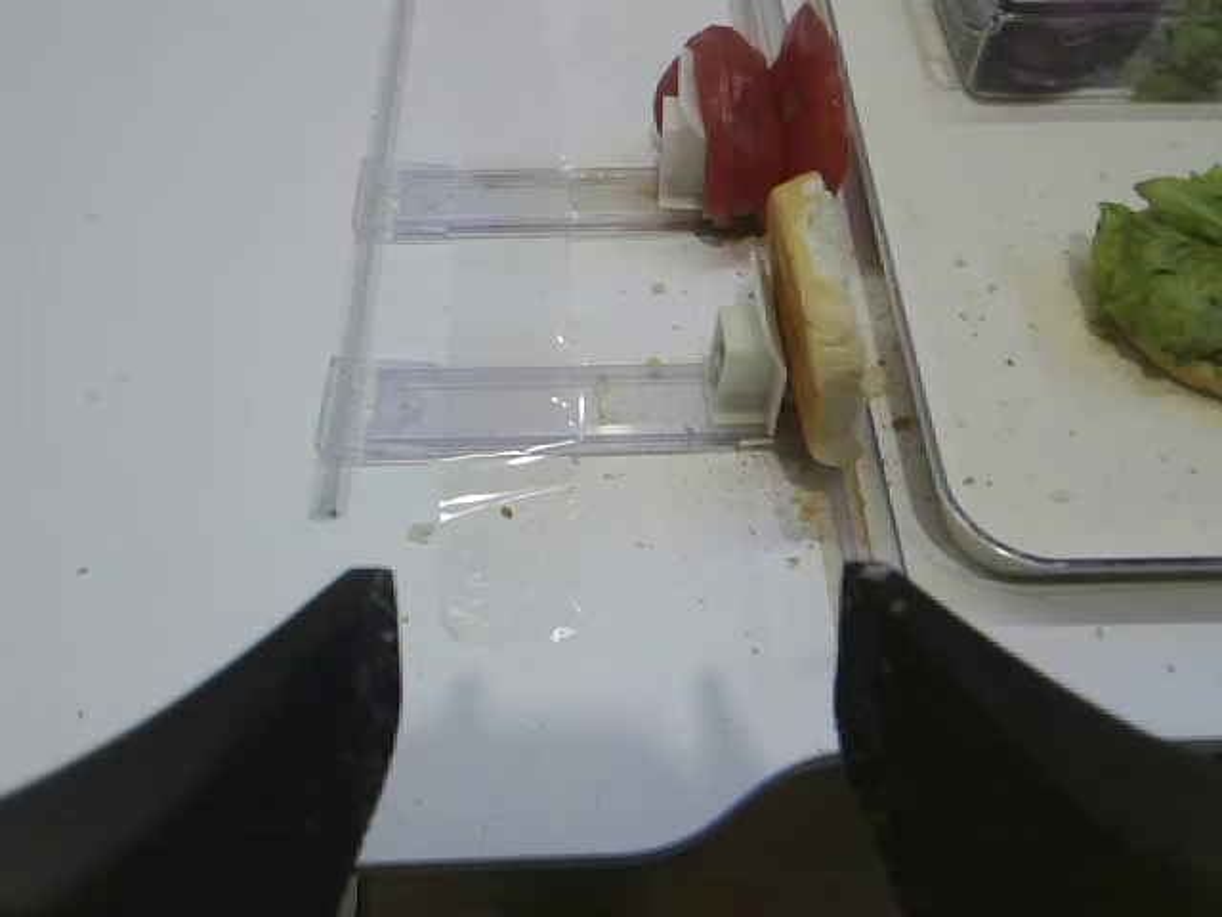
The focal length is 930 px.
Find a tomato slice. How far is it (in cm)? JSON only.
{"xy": [808, 86], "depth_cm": 34.0}
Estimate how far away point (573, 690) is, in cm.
27.5
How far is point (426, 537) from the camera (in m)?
0.301
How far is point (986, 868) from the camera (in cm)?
7.9
